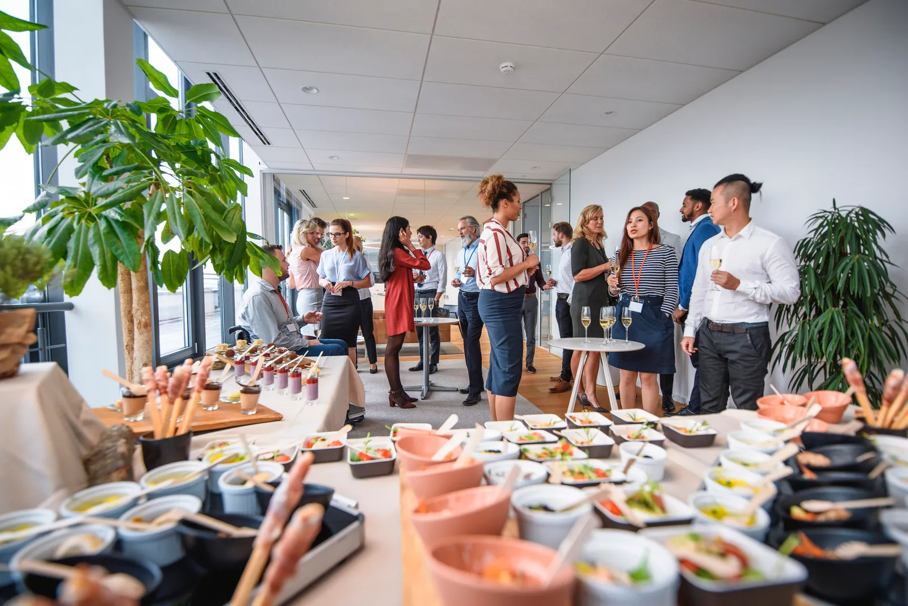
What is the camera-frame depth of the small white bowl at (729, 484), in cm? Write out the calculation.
Edge pixels: (705, 476), (760, 488)
Actual size across the view: about 10.0 cm
Size in pixels = sqrt((760 - 705)^2 + (488 - 476)^2) = 56 px
Focal length: about 420 px
Distance = focal length * actual size / size in pixels = 420 * 10.0 / 56 = 75.0 cm
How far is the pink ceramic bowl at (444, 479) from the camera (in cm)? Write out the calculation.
Edge pixels: (408, 486), (483, 469)
Actual size across the view: about 12.8 cm
Size in pixels = sqrt((483 - 408)^2 + (486 - 469)^2) = 77 px
Distance = focal length * actual size / size in pixels = 420 * 12.8 / 77 = 69.8 cm
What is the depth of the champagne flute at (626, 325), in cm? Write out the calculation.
Edge pixels: (624, 306), (627, 340)
Actual size across the view: about 21.0 cm
Size in pixels = sqrt((627 - 624)^2 + (340 - 306)^2) = 34 px
Distance = focal length * actual size / size in pixels = 420 * 21.0 / 34 = 259.4 cm
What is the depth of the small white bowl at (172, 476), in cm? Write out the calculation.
Edge pixels: (140, 479), (206, 481)
Actual size across the view: about 11.9 cm
Size in pixels = sqrt((206 - 140)^2 + (481 - 479)^2) = 66 px
Distance = focal length * actual size / size in pixels = 420 * 11.9 / 66 = 75.7 cm
